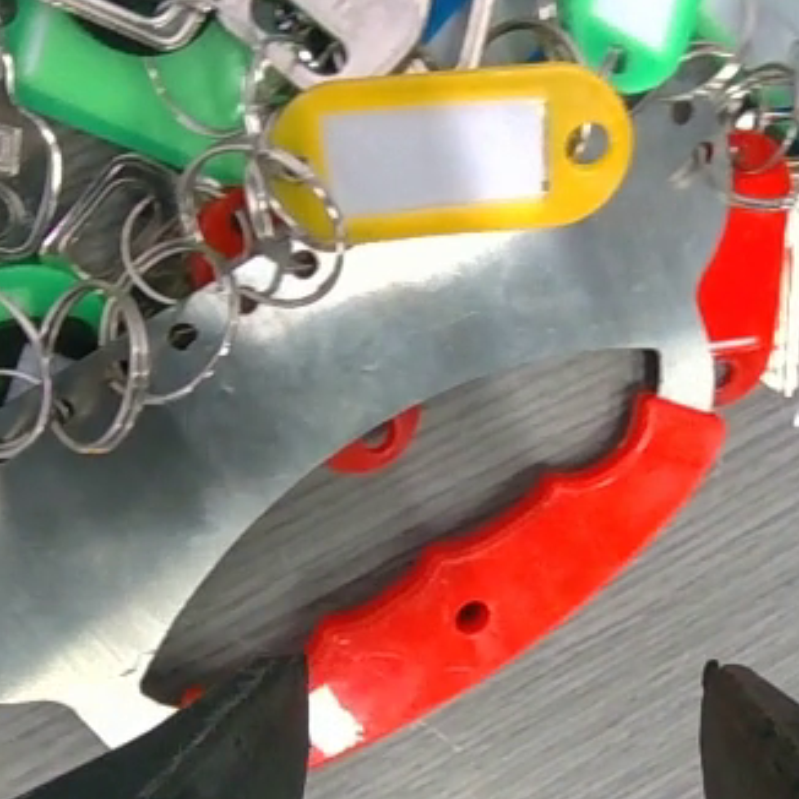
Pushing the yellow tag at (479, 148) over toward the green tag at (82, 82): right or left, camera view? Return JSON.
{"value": "left"}

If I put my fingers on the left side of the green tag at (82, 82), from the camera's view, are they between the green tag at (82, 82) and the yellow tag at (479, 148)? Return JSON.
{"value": "no"}

